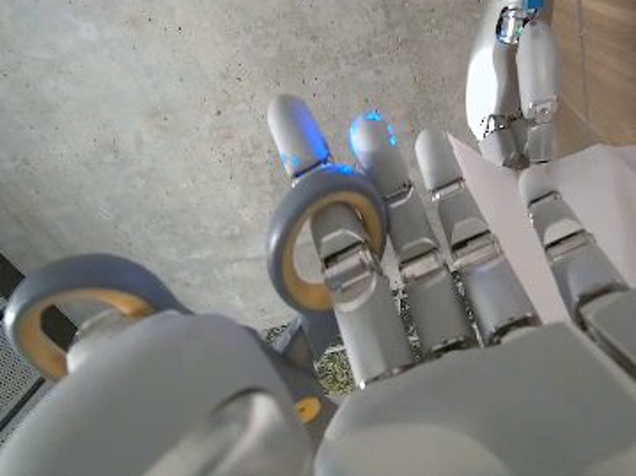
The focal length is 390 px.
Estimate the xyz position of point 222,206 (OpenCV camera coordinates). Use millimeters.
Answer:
(-235, -75, 1119)

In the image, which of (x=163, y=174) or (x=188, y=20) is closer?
(x=188, y=20)

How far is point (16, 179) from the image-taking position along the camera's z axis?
47.35 inches

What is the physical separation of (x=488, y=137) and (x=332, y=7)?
0.58 metres

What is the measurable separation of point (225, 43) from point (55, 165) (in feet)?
1.84

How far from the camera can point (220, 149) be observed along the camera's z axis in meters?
1.03

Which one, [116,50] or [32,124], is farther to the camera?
[32,124]

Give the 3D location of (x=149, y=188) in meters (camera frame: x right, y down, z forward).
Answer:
(-0.413, -0.115, 1.136)

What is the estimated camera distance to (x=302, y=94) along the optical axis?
910 mm

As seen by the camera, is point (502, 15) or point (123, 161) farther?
point (123, 161)

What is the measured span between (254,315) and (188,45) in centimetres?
72.6

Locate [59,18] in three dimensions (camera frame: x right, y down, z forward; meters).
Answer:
(-0.511, -0.413, 0.957)

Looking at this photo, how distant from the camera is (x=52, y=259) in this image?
1.33 m

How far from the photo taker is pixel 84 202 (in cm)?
120.3

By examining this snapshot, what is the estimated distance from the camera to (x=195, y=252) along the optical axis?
1223 millimetres

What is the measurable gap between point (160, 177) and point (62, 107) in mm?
235

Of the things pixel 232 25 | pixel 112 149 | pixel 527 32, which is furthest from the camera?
pixel 112 149

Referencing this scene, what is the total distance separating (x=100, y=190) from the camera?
1171mm

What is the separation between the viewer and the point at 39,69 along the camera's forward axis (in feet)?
3.37

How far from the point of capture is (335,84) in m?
0.88

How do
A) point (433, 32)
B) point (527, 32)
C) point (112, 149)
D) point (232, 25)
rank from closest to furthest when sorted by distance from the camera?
point (527, 32)
point (433, 32)
point (232, 25)
point (112, 149)

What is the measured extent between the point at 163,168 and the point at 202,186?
9.6cm

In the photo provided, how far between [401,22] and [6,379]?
136.1 cm
